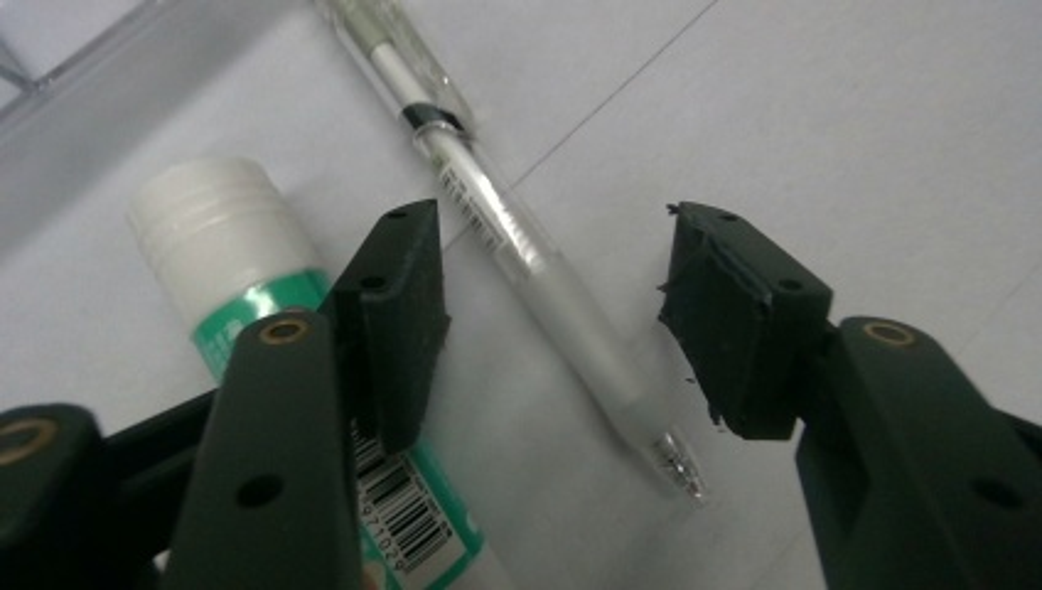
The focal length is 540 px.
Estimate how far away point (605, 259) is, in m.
0.114
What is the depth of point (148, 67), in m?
0.117
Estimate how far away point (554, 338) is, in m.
0.108
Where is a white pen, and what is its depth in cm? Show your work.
Location: (377, 35)
Edge pixels: (496, 260), (540, 229)
Size in the image = sqrt((540 - 496)^2 + (260 - 229)^2) = 54 px
True size: about 1.1 cm
Distance from the camera = focal length * true size / size in the image = 540 * 1.1 / 54 = 11.0 cm
